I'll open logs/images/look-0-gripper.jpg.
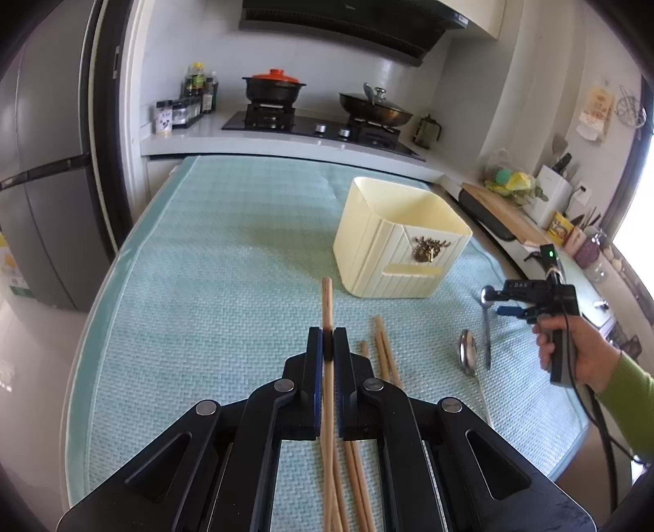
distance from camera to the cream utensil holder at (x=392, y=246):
28.5 cm
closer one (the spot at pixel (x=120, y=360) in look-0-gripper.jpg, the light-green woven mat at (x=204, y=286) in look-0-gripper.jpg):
the spot at pixel (x=120, y=360) in look-0-gripper.jpg
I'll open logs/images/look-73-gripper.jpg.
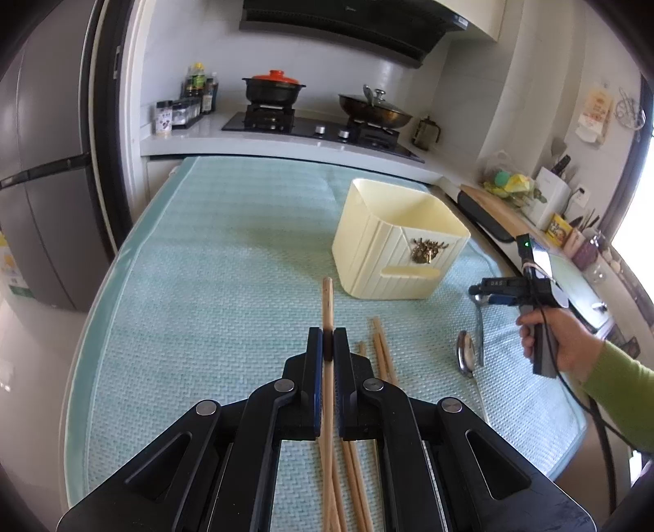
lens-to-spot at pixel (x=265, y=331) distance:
27.9 cm
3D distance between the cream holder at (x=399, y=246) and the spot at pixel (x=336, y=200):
31.8 cm
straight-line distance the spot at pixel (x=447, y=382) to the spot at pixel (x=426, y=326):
9.0 cm
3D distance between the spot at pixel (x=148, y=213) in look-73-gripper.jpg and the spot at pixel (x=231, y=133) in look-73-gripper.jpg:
40.8 cm
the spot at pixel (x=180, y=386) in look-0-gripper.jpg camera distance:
20.2 cm
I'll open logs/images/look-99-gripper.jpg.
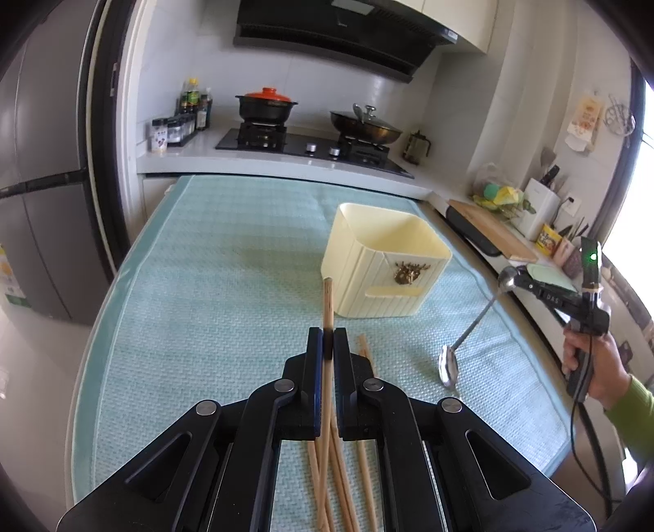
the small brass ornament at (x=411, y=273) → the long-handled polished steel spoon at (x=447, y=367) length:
14.6 cm
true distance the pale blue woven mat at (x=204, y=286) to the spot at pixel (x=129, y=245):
57.7 cm
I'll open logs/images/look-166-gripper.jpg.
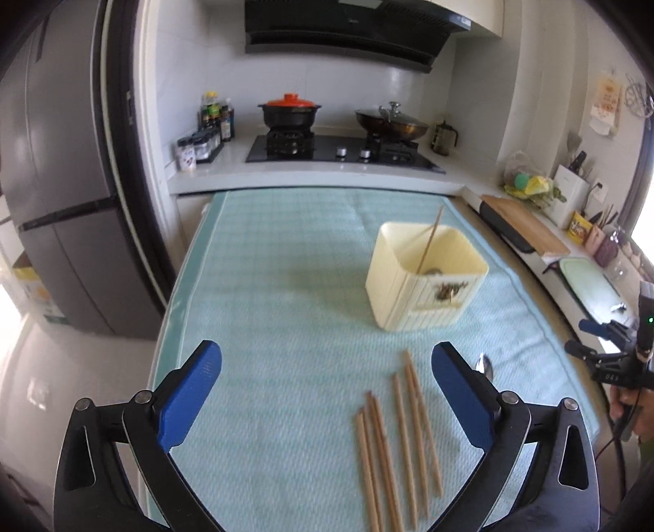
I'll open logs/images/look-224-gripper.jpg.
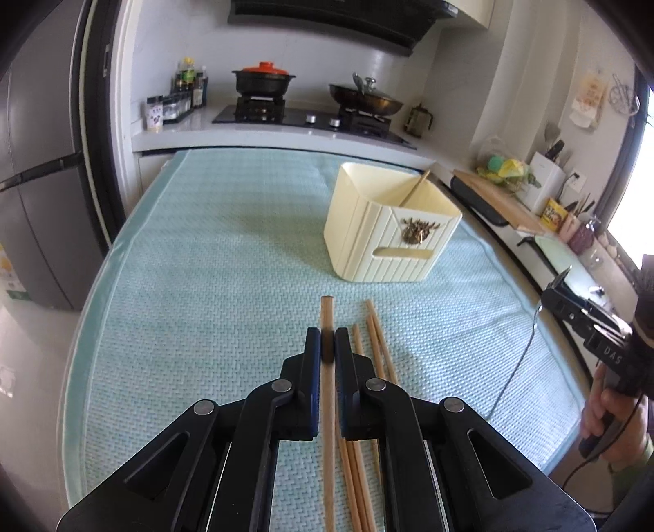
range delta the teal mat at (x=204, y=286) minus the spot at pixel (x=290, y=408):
22.4 cm
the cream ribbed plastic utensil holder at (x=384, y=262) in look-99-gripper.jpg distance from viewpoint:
30.5 cm
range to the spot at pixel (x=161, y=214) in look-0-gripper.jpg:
39.1 cm
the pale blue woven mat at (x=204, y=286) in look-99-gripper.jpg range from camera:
34.8 cm
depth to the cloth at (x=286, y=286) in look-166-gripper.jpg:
44.1 cm
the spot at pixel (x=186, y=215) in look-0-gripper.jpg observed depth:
40.3 cm
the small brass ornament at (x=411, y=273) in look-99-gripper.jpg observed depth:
32.1 cm
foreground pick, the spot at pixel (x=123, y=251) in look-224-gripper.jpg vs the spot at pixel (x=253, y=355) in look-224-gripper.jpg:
the spot at pixel (x=253, y=355) in look-224-gripper.jpg
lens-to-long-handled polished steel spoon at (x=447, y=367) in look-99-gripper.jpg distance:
30.9 cm
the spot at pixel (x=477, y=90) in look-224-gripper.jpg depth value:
74.1 cm
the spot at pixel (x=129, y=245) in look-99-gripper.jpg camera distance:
65.9 cm
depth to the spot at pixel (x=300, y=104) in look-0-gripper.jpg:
104.4 cm
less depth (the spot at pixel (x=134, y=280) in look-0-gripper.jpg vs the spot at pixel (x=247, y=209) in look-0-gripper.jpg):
the spot at pixel (x=134, y=280) in look-0-gripper.jpg
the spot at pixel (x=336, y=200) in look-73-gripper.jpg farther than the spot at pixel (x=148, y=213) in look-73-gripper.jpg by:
18.2 cm
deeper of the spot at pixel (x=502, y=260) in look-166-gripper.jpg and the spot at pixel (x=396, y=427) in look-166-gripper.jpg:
the spot at pixel (x=502, y=260) in look-166-gripper.jpg
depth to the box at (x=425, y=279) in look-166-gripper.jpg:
30.5 cm
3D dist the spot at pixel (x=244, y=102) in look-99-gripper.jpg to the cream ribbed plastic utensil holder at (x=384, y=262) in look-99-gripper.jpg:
84.7 cm
